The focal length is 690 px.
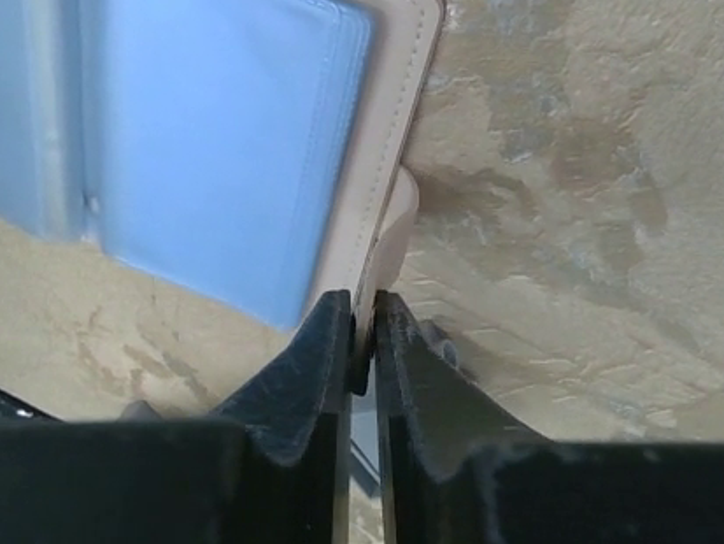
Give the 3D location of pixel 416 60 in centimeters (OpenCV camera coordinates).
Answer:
(1.1, -4.5, 14.3)

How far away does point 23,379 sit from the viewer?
0.905 feet

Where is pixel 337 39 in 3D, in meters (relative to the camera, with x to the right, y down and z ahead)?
(-0.005, -0.048, 0.140)

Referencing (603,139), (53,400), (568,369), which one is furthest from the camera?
(53,400)

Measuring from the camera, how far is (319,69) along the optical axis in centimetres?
14.4

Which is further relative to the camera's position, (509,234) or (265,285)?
(265,285)

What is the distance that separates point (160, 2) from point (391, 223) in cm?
7.2

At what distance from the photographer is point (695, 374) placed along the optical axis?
0.562 ft

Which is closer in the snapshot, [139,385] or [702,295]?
[702,295]

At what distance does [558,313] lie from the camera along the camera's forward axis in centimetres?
17.3

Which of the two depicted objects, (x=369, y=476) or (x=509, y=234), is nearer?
(x=509, y=234)

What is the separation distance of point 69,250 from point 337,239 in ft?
0.31

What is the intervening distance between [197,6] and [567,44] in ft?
0.25

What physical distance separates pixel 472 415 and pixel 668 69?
0.279ft

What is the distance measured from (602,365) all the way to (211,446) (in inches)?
6.13

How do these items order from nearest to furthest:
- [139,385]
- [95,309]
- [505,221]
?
1. [505,221]
2. [95,309]
3. [139,385]

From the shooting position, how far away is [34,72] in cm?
16.6

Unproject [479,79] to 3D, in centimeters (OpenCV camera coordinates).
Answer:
(2.5, -4.0, 14.1)

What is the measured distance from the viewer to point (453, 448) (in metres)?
0.07

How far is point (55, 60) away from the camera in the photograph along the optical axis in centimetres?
16.1

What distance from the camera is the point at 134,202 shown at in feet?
0.60

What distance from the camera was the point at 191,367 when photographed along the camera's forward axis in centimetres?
23.5

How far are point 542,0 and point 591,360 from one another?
94mm
